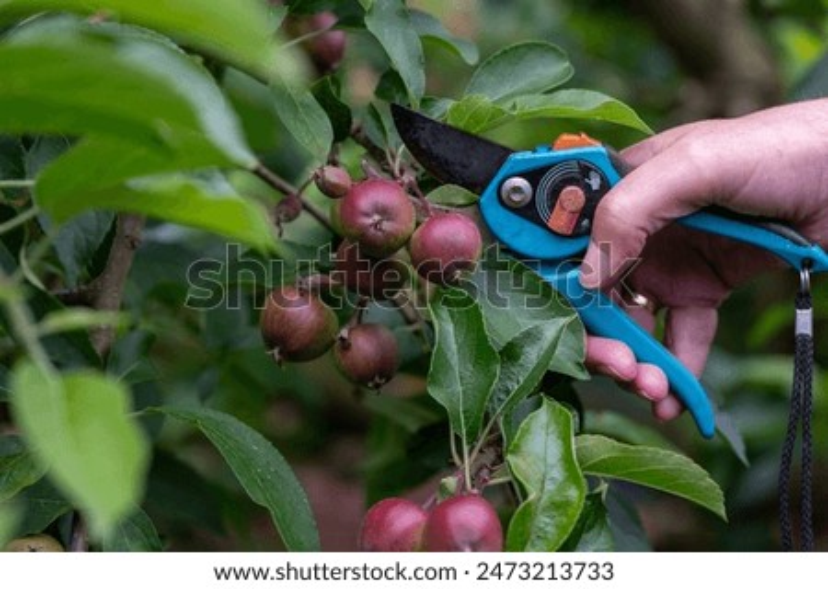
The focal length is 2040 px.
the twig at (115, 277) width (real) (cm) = 1
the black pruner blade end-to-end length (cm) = 5
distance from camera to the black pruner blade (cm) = 91
